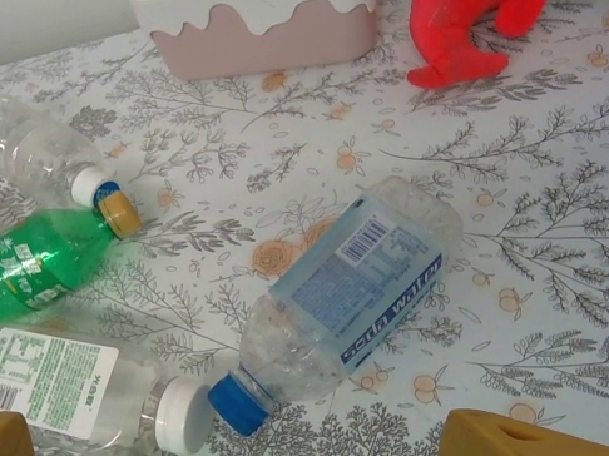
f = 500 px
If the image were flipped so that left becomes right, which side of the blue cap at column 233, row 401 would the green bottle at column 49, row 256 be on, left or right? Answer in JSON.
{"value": "right"}

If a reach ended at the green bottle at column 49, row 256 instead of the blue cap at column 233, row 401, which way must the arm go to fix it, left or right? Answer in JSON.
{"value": "right"}

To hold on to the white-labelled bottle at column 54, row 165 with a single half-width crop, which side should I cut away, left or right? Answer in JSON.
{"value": "right"}

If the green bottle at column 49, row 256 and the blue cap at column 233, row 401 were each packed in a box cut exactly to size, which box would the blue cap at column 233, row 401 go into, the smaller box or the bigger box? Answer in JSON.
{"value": "the smaller box"}

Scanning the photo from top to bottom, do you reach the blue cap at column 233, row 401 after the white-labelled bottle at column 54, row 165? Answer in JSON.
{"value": "yes"}

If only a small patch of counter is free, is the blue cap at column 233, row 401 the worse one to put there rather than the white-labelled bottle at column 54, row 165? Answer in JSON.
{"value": "no"}

